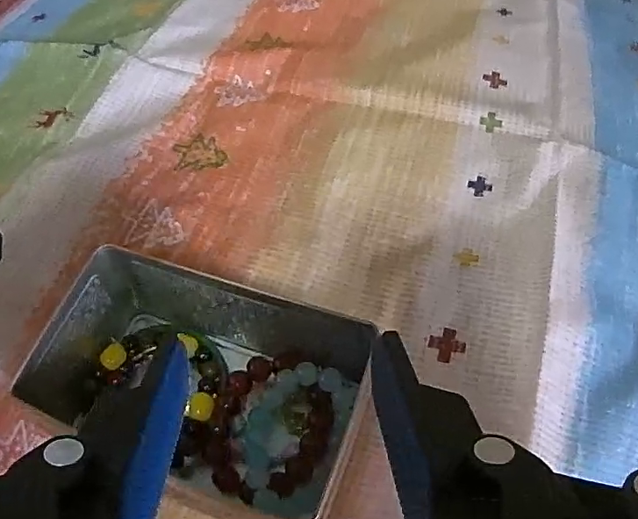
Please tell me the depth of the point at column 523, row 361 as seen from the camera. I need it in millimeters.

267 mm.

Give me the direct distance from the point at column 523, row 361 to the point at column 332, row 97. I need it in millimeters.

235 mm.

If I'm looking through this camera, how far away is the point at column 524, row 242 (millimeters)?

315 mm.

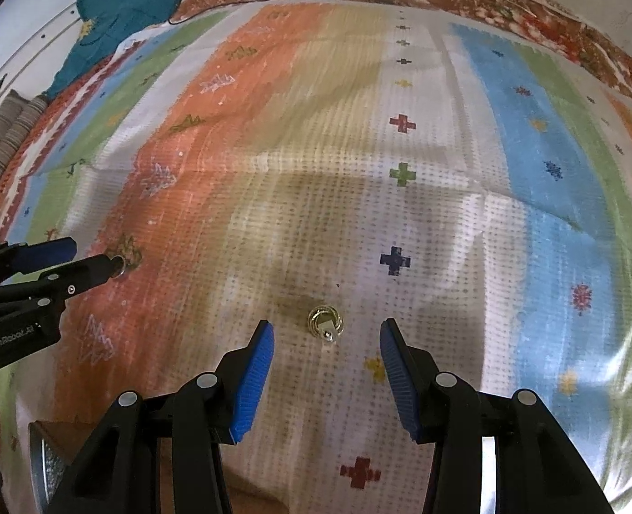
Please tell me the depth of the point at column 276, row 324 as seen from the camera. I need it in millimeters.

145 mm.

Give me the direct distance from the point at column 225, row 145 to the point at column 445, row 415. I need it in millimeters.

218 mm.

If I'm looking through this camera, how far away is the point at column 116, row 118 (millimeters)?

249 mm.

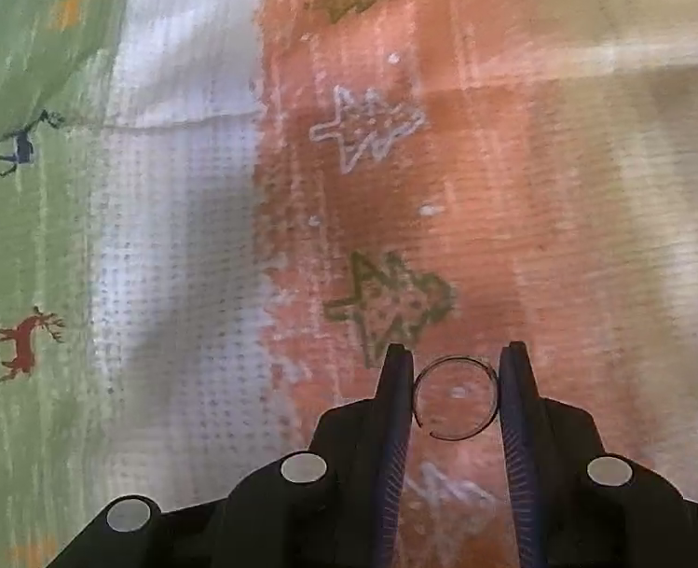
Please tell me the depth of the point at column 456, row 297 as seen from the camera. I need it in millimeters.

183 mm.

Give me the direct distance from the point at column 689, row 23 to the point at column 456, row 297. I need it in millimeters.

160 mm.

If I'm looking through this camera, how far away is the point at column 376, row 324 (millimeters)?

183 mm.

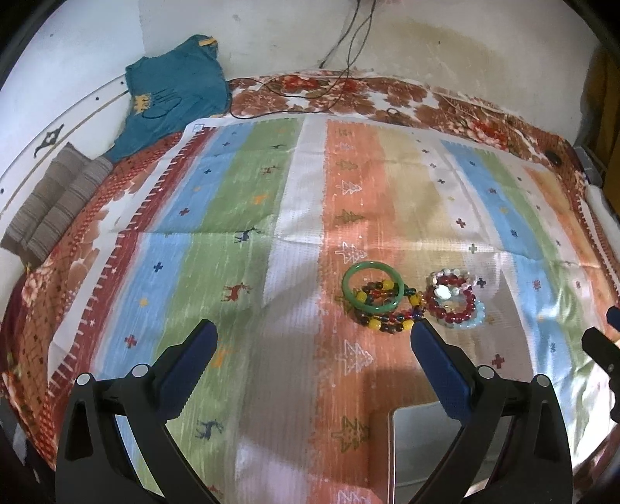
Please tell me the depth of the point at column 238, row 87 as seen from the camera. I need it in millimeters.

668 mm.

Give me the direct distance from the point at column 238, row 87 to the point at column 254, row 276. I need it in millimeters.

767 mm.

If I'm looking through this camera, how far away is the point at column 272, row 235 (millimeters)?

319 mm.

